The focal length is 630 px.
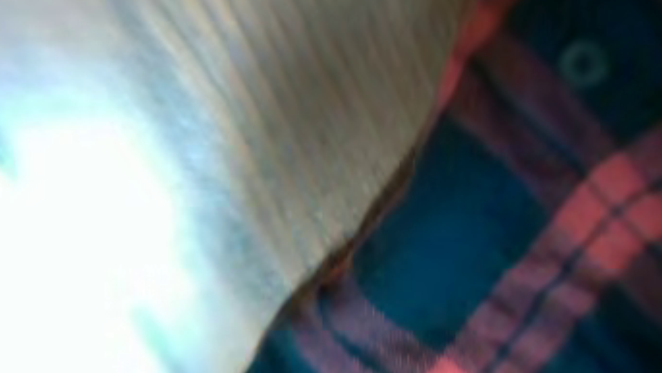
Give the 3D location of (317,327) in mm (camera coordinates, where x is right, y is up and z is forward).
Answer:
(-4, -41, 179)

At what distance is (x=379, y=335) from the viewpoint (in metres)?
0.172

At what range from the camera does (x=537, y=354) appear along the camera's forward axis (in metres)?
0.178

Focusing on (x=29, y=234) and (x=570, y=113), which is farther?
(x=29, y=234)

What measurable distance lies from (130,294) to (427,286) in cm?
9.4

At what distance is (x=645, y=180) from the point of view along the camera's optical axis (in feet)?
0.541

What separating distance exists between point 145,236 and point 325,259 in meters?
0.057

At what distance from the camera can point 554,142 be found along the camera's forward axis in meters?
0.170

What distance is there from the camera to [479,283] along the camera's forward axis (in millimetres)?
173

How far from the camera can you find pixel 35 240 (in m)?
0.189

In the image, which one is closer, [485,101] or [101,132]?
[485,101]

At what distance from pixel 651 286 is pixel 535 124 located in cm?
6.4

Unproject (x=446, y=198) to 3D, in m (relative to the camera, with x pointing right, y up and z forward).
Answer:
(0.031, -0.003, 0.164)

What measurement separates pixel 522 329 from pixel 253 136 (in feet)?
0.324

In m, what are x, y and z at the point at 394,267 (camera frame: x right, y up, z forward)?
(0.018, -0.022, 0.169)

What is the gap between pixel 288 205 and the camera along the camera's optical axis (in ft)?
0.659

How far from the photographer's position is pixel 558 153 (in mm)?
172

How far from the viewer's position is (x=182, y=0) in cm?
18.4

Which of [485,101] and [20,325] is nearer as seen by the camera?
[485,101]

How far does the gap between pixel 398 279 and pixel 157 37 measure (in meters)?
0.097

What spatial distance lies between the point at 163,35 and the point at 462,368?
0.127 metres
